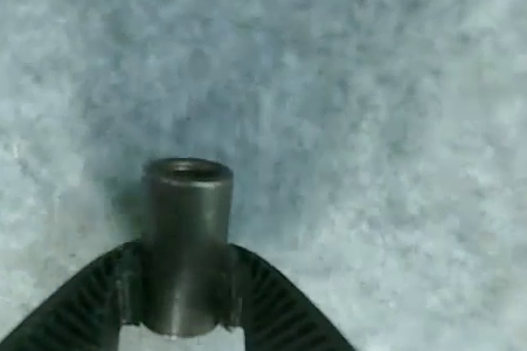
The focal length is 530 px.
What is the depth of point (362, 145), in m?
0.120
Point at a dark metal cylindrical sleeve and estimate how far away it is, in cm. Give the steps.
Position in the image: (188, 190)
Endpoints: (188, 159), (188, 336)
Span in pixels = 336 − 159 = 177 px
True span ≈ 3.8 cm
Distance from the camera = focal length × true span / span in pixels = 530 × 3.8 / 177 = 11.4 cm
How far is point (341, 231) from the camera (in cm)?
12.8
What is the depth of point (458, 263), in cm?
13.1
